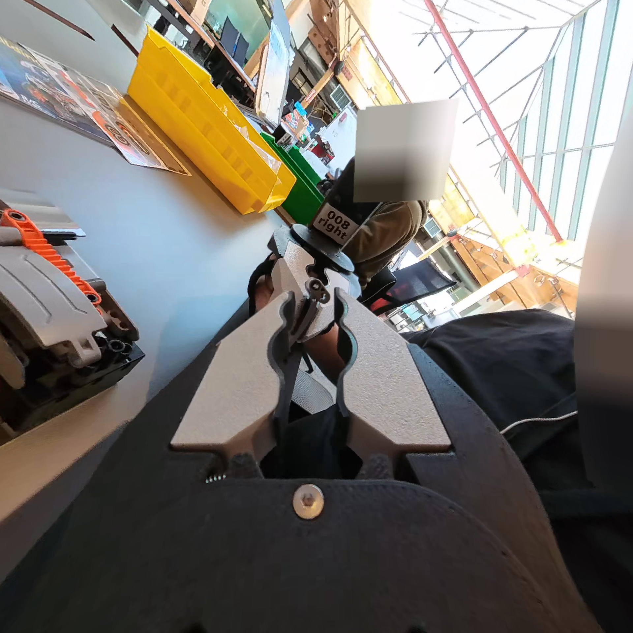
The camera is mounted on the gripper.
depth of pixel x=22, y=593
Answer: The camera sees pixel x=22, y=593 at a depth of 9.3 cm.
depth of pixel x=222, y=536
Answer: The camera sees pixel x=222, y=536 at a depth of 4.6 cm.
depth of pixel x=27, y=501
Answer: The camera sees pixel x=27, y=501 at a depth of 11.6 cm.
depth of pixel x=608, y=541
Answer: The camera sees pixel x=608, y=541 at a depth of 15.4 cm.
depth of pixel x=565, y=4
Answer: The camera sees pixel x=565, y=4 at a depth of 416.1 cm.
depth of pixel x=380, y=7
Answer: The camera sees pixel x=380, y=7 at a depth of 452.7 cm.
